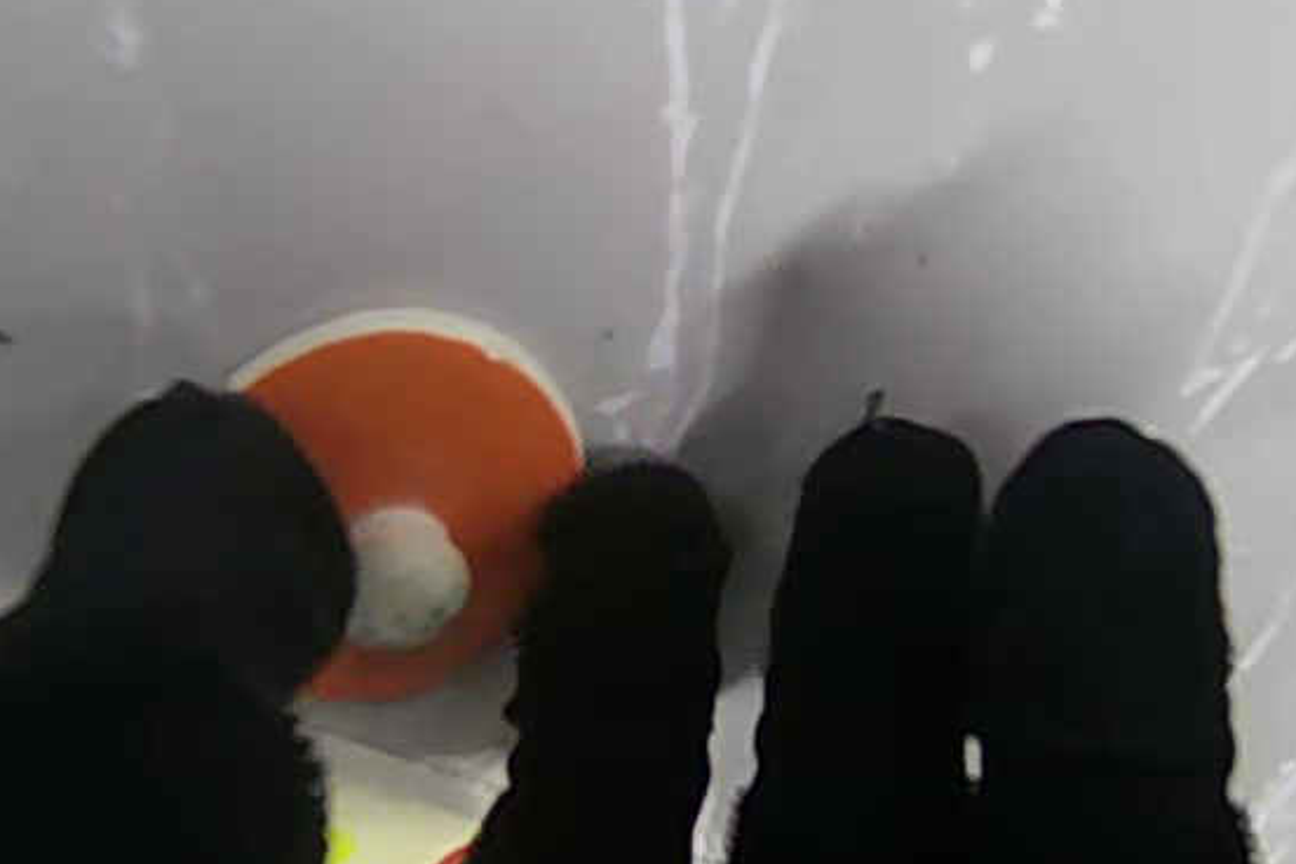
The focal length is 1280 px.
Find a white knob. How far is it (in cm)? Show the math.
Pixel: (414, 574)
Edge pixels: (408, 649), (412, 509)
Apparent size = sqrt((412 - 408)^2 + (649 - 509)^2) = 140 px
Real size: about 1.3 cm
Depth = focal length * real size / apparent size = 1280 * 1.3 / 140 = 11.9 cm
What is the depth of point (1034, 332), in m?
0.12
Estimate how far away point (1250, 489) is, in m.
0.14
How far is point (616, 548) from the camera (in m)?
0.12
